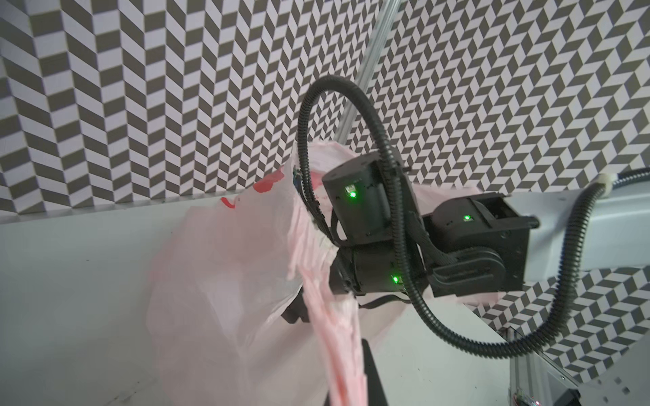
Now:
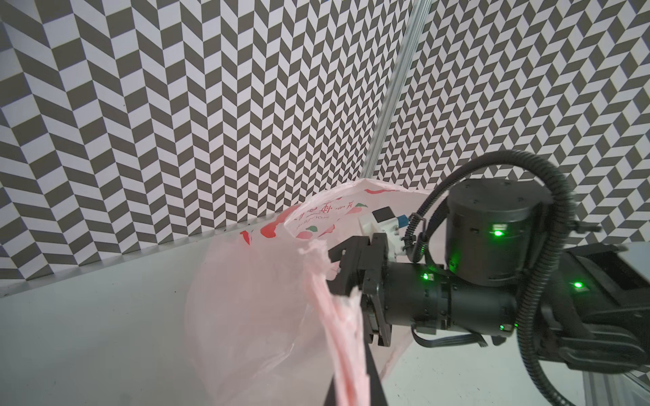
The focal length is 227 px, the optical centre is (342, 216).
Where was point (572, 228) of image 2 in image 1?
moved
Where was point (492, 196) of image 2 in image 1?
moved
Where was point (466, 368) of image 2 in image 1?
[408, 351]
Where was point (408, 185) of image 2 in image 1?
hidden
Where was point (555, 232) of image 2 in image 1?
moved
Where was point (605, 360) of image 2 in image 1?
moved
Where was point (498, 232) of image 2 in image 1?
moved
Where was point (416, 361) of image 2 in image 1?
hidden
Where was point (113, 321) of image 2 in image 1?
out of view
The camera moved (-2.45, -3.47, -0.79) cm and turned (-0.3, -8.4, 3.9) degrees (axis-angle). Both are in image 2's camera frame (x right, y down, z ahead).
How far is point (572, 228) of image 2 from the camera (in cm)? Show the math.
Match in image 1: it moved, so can't triangulate
Depth by eye ≈ 12.7 cm
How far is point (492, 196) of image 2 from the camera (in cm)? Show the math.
Match in image 1: it moved, so can't triangulate
Depth by eye ≈ 15.2 cm
